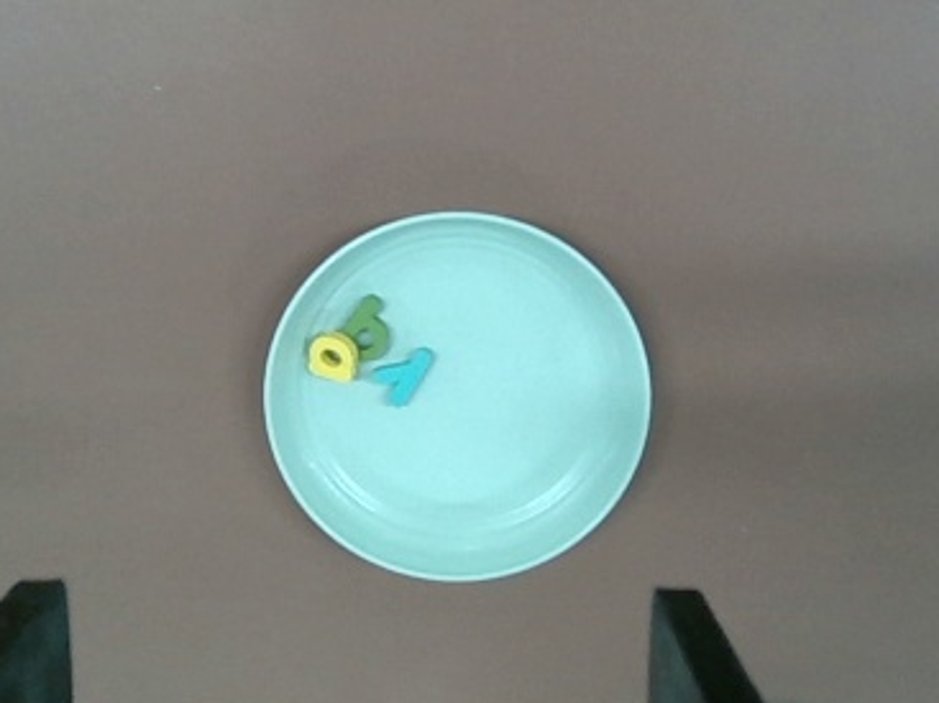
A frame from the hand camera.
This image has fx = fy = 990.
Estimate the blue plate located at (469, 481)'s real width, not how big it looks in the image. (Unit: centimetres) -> about 20 centimetres
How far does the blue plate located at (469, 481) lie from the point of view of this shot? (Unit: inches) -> about 21 inches
